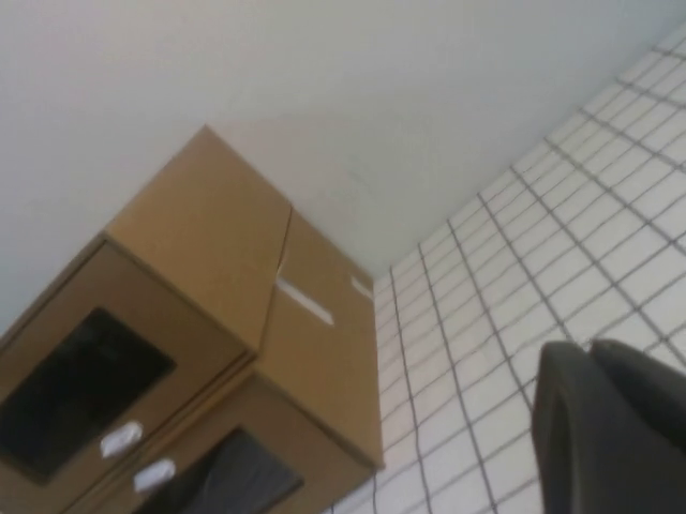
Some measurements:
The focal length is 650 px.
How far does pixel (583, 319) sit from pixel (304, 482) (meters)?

roughly 0.234 metres

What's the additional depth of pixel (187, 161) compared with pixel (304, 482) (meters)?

Just about 0.106 metres.

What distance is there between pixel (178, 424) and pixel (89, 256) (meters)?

About 0.144 metres.

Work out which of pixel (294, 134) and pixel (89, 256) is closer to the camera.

I'd say pixel (89, 256).

